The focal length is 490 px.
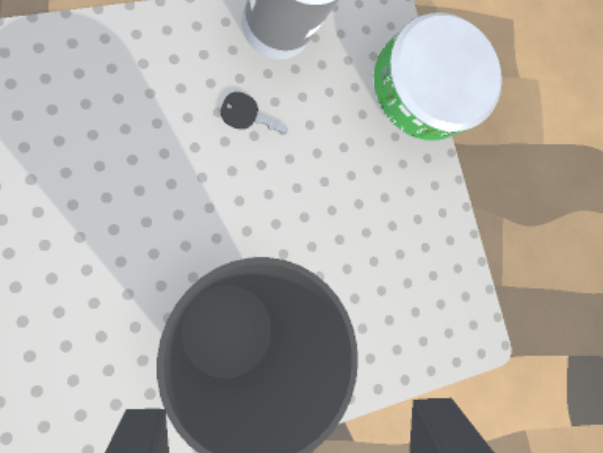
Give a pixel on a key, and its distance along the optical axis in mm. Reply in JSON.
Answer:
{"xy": [246, 113], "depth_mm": 328}

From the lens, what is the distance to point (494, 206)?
0.386 metres

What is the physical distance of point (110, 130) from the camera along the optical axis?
0.996ft

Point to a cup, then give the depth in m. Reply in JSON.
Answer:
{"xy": [257, 364], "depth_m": 0.318}

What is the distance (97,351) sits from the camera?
0.962 ft

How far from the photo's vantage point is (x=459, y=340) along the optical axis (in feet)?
1.205

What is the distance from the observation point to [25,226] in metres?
0.285

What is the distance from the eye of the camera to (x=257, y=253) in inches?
12.89

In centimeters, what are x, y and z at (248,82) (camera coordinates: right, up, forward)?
(-3.8, 10.0, 33.4)

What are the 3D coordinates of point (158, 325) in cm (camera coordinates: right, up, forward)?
(-9.0, -6.1, 30.5)

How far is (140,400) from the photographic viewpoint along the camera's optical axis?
0.299m

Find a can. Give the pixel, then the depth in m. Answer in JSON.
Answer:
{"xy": [437, 77], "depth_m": 0.338}

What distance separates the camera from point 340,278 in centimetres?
34.4
